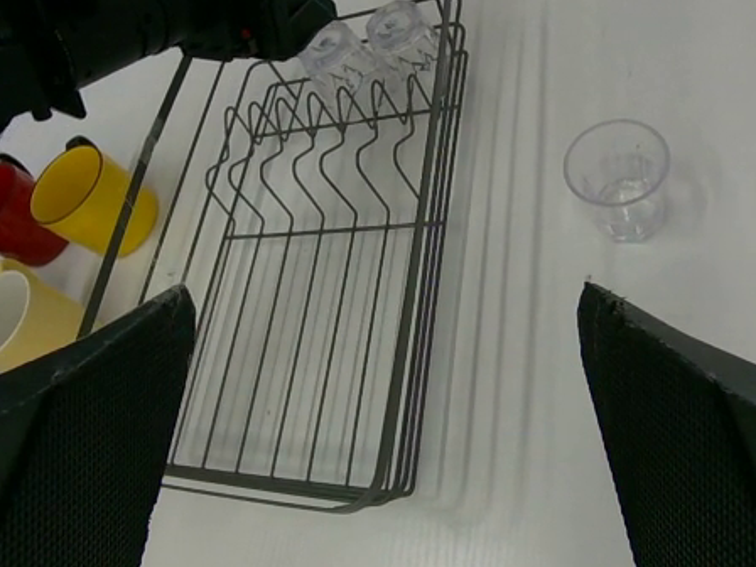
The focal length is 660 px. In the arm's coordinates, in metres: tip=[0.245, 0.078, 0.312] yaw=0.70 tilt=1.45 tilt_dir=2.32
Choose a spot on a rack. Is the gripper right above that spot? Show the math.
Rack: at (302, 230)
Where the gripper would land: (601, 498)
Error right in the image ≈ -0.210 m
Error up in the image ≈ 0.232 m
Image right, in the arm's axes = (cos(yaw), sin(yaw)) = (cos(0.70), sin(0.70)) = (0.765, 0.644)
Image up, in the arm's axes = (-sin(yaw), cos(yaw)) = (-0.644, 0.765)
Move = error right × image right + error up × image up = -0.210 × (0.765, 0.644) + 0.232 × (-0.644, 0.765) = (-0.310, 0.042) m
New position = tip + move = (0.245, 0.078) + (-0.310, 0.042) = (-0.065, 0.120) m
Length of the move = √((-0.310)² + 0.042²) = 0.313 m
Lined up (within 0.02 m)? 0.313 ≥ 0.02, so no
